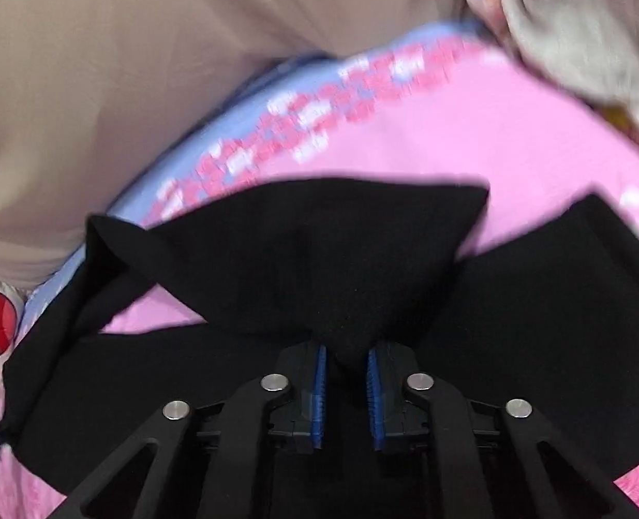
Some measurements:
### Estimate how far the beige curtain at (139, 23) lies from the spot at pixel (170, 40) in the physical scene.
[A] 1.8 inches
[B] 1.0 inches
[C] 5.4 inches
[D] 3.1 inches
A

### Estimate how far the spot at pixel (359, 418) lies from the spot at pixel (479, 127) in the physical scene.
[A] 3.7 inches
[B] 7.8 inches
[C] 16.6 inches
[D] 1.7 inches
B

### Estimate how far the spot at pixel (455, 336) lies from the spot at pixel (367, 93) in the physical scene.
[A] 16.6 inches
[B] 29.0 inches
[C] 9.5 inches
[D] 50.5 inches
C

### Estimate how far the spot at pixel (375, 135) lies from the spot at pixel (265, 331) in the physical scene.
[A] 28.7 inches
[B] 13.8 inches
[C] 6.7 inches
C

